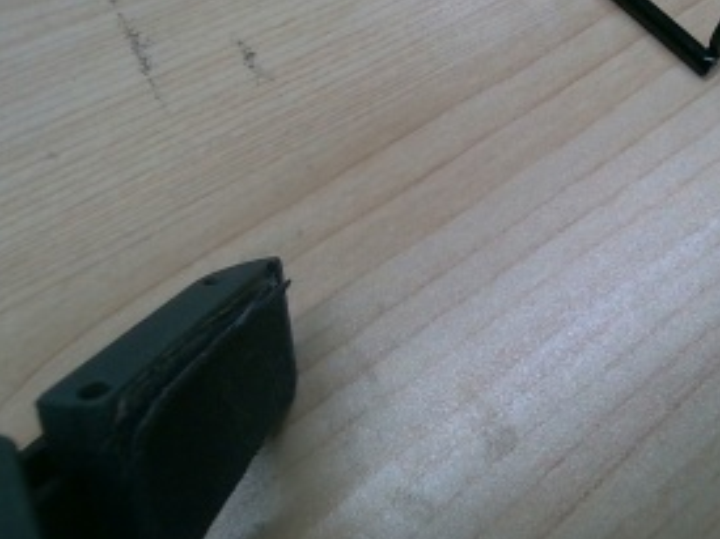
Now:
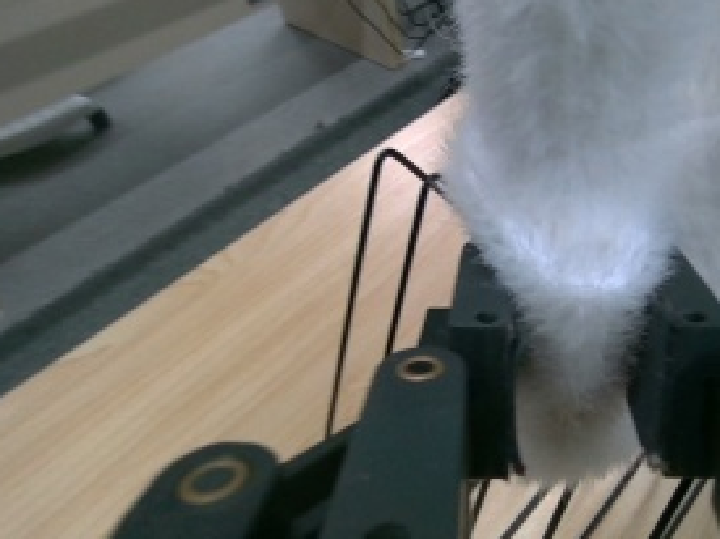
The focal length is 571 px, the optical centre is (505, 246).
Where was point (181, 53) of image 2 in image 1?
out of view
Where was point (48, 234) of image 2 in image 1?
out of view
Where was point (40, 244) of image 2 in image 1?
out of view
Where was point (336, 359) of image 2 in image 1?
out of view
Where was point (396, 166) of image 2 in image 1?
out of view
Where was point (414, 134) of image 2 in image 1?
out of view
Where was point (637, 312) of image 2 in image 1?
out of view
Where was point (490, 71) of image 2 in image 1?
out of view
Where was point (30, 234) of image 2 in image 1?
out of view
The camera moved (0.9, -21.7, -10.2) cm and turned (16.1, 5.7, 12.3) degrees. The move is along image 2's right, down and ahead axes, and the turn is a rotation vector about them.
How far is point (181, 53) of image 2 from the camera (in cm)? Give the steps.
Same point in image 1: out of view, so can't triangulate
Estimated depth ≈ 183.7 cm
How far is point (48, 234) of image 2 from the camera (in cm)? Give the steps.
Same point in image 1: out of view, so can't triangulate
Estimated depth ≈ 130.5 cm
